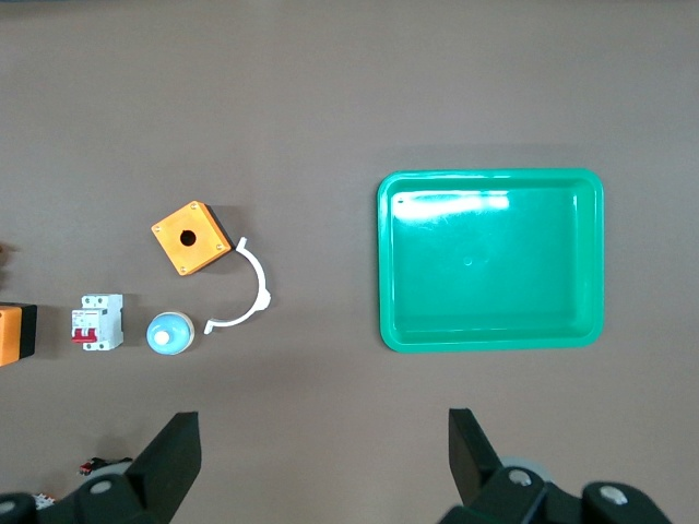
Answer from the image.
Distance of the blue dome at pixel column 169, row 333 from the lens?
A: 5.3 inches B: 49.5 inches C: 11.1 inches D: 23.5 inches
D

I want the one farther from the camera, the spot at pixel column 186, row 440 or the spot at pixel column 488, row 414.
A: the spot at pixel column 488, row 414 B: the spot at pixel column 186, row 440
A

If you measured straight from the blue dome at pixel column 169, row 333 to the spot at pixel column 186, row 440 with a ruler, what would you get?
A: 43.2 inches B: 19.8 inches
B

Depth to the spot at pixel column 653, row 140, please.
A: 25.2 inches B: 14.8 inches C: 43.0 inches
A

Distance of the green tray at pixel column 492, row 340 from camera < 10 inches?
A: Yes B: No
B

